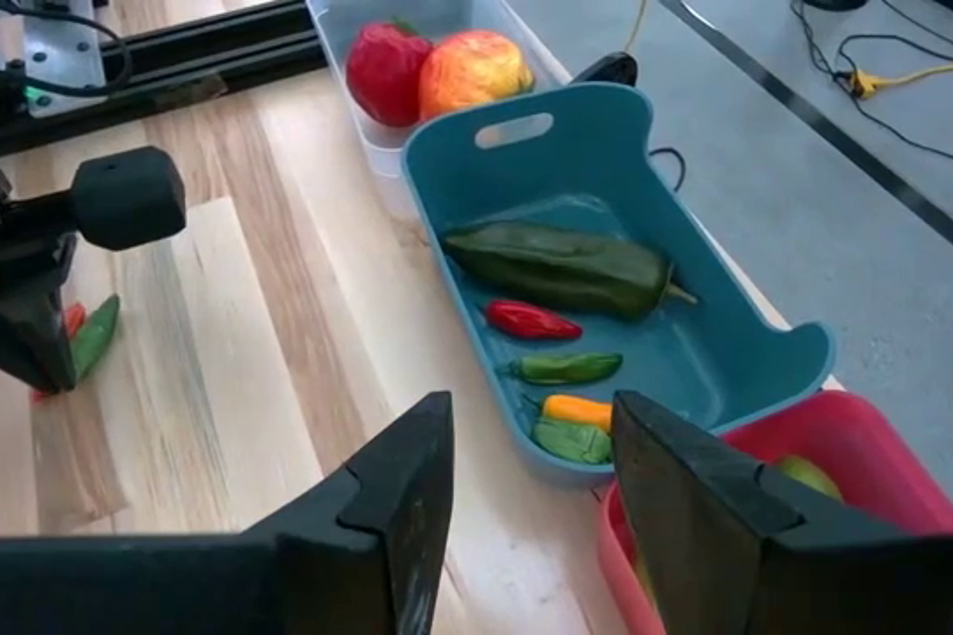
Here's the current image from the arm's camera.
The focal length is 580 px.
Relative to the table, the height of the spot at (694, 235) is 0.05m.
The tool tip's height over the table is 0.18m.
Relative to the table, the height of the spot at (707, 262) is 0.04m.
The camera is 0.29m above the table.
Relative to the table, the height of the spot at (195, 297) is 0.00m.
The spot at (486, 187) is 0.03m above the table.
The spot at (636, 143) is 0.05m above the table.
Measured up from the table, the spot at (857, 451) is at 0.05m.
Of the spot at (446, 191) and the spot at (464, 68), the spot at (446, 191) is lower.
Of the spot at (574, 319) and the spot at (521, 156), the spot at (521, 156) is higher.
